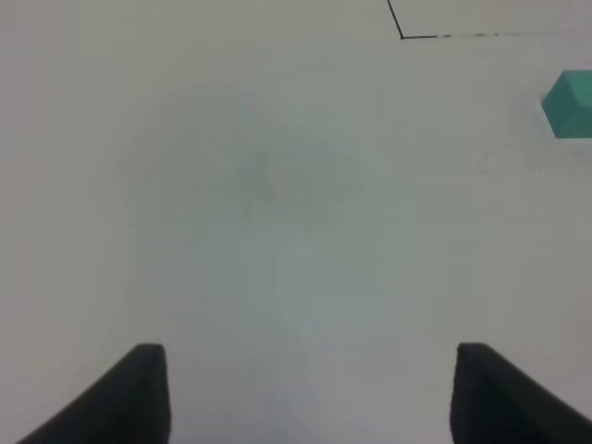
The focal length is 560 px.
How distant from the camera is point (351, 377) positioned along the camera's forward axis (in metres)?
0.353

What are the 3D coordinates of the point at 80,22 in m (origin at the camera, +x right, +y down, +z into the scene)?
(-0.189, -0.173, 0.501)

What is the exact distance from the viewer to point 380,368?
357 mm

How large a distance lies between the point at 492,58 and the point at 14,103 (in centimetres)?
41.1

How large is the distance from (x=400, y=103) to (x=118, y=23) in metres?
0.258

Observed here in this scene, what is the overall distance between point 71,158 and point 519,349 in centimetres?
34.4

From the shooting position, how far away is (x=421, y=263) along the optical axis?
1.313ft

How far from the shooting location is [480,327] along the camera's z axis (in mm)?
378

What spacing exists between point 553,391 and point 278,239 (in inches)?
8.00

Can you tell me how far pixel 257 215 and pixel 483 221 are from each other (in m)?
0.169

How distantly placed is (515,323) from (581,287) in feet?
0.198

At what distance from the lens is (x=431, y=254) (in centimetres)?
40.4

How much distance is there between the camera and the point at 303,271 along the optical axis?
0.389 metres

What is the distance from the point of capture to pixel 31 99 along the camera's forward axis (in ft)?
1.481

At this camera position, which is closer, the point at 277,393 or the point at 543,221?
the point at 277,393

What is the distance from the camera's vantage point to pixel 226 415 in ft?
1.098

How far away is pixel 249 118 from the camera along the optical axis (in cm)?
45.9

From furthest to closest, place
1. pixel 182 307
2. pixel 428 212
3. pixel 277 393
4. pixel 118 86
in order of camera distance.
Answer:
pixel 118 86 → pixel 428 212 → pixel 182 307 → pixel 277 393

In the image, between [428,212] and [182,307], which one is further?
[428,212]

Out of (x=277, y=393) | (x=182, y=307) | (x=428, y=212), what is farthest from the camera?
(x=428, y=212)

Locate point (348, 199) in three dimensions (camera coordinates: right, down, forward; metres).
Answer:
(0.041, -0.015, 0.424)

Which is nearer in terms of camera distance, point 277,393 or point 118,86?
point 277,393

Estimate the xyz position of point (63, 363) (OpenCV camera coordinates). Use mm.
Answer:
(-140, 87, 344)
